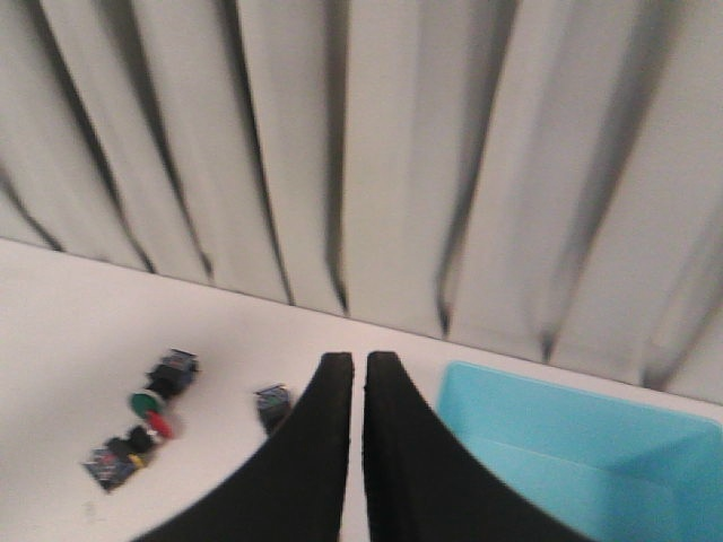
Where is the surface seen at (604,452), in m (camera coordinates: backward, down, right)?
(-0.528, 0.183, 0.232)

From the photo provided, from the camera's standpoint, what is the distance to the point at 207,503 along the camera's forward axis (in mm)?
63

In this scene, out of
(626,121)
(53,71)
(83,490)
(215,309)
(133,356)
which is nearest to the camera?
(626,121)

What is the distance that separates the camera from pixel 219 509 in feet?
0.201

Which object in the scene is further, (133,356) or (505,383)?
(133,356)

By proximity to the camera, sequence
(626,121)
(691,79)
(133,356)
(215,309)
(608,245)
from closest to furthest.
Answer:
(691,79) < (626,121) < (608,245) < (133,356) < (215,309)

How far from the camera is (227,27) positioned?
0.501m

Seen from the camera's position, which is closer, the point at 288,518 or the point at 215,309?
the point at 288,518

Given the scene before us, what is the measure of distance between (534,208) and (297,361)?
329 millimetres

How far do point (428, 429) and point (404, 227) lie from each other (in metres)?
0.477

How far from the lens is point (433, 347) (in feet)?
2.196

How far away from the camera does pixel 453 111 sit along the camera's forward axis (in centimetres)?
47.1

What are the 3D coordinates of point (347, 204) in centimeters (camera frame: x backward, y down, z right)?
(-56.3, -5.4, -1.1)

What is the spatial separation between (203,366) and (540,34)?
50.4 cm

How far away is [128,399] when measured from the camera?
2.075 ft

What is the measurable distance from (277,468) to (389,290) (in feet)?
1.868

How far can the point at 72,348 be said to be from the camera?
0.694 m

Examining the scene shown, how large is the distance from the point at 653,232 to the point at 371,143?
0.818 feet

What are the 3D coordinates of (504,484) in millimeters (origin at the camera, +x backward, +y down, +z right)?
(-69, 28, 18)

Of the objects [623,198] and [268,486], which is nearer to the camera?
[268,486]

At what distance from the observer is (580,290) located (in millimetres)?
543

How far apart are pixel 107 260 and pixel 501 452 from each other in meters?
0.600

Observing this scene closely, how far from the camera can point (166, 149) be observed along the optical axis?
2.059ft
